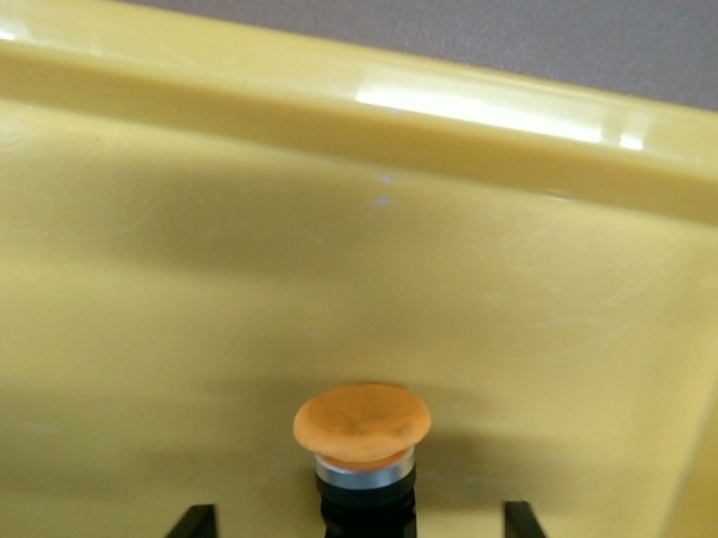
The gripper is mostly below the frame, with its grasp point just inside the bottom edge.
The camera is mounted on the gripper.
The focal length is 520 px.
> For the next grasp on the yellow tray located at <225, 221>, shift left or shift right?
left
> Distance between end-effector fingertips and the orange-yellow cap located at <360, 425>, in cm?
roughly 4.0 centimetres
